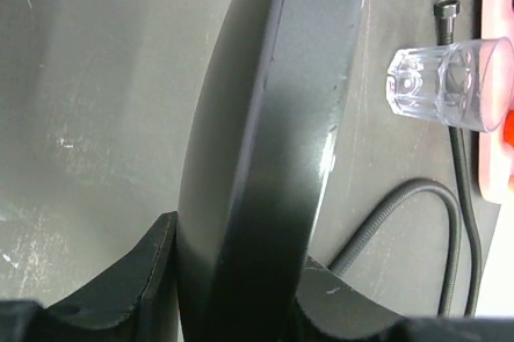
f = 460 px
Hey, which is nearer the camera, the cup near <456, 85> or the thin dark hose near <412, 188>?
cup
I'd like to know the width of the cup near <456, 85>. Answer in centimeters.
7.2
